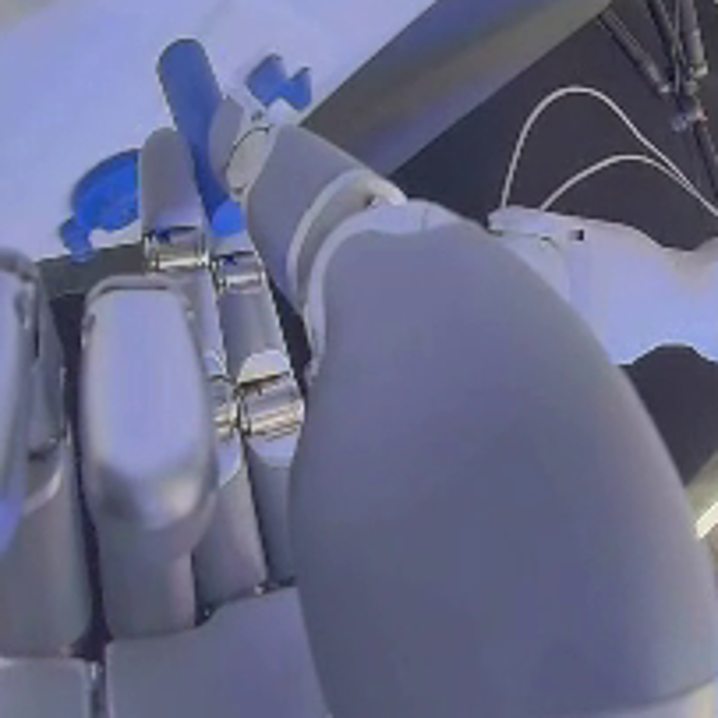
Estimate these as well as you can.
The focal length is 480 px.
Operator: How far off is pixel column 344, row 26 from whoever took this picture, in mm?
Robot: 268
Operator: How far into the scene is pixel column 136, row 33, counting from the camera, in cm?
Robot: 17.6
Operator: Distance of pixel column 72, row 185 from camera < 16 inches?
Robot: Yes.
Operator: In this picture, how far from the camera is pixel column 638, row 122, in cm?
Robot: 62.6
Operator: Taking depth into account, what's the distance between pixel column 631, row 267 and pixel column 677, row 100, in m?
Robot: 0.428
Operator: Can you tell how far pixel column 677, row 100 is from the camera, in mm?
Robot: 600
